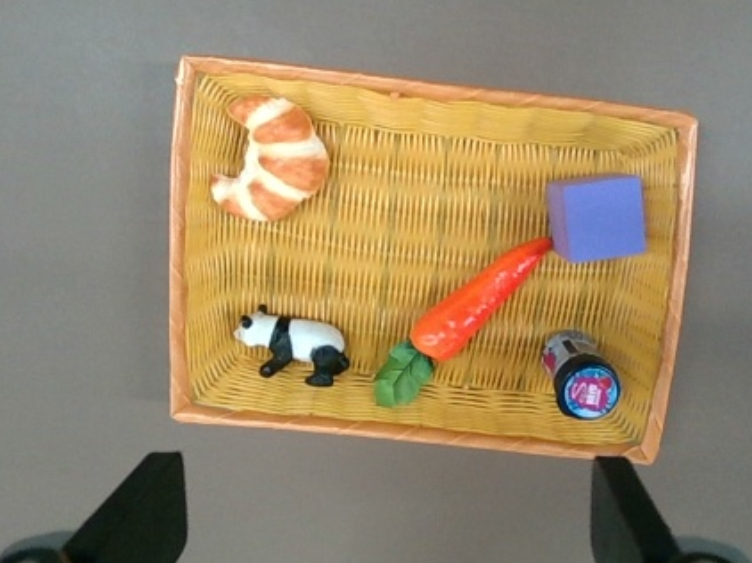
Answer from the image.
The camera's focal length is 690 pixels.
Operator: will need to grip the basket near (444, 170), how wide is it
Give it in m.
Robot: Probably around 0.278m.
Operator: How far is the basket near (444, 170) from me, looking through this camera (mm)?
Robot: That's 582mm.
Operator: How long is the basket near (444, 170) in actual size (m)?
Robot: I'd guess 0.395m.
